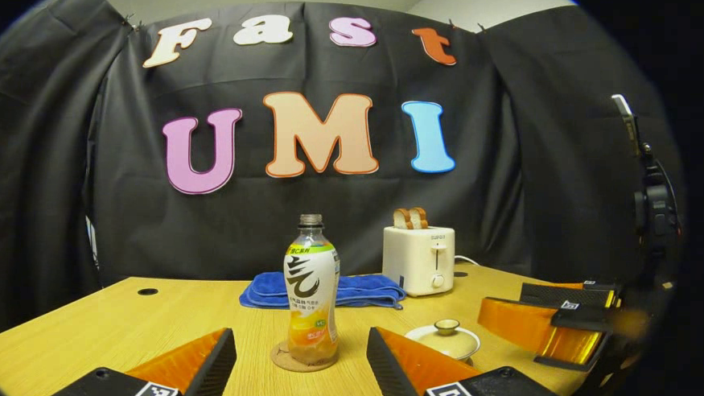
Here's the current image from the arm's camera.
the surface at (453, 142) vs the teacup near (449, 338) farther:
The surface at (453, 142).
the surface at (376, 51) vs the round cork coaster near (290, 364) farther:
The surface at (376, 51).
the surface at (444, 339) vs the surface at (210, 105) farther:
The surface at (210, 105).
the surface at (459, 61) vs the surface at (223, 154) farther:
The surface at (459, 61).
the surface at (379, 215) range from camera:
81.1 cm.
